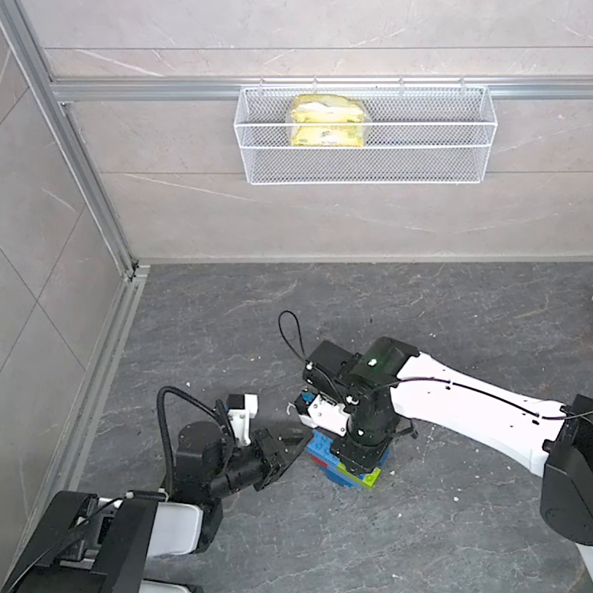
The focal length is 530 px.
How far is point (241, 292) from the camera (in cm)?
118.2
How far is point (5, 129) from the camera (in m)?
0.851
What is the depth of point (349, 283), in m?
1.195
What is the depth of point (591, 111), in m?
0.988
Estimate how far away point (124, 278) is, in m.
1.260
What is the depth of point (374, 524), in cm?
85.8
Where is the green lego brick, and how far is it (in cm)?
(368, 480), 83.3 cm
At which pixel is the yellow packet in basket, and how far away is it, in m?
(306, 108), 0.882 m
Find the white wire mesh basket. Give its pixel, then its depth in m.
(284, 135), 0.907 m
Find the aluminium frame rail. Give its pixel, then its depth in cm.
(56, 82), 93.0 cm
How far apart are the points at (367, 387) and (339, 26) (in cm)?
60.8
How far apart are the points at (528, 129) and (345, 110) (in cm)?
36.5
